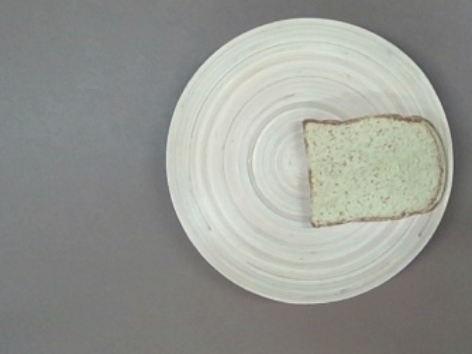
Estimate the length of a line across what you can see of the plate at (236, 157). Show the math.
Real size ~ 30.1 cm
Opposite edges: (309, 19), (309, 302)
Size in pixels = 302 - 19 = 283 px
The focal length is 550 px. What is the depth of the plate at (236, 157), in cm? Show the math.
Depth = focal length * real size / size in pixels = 550 * 30.1 / 283 = 58.5 cm
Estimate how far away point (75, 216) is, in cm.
63.2
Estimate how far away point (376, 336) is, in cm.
64.1
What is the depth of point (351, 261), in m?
0.60
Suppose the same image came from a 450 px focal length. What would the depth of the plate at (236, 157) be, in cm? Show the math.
Depth = focal length * real size / size in pixels = 450 * 30.1 / 283 = 47.9 cm
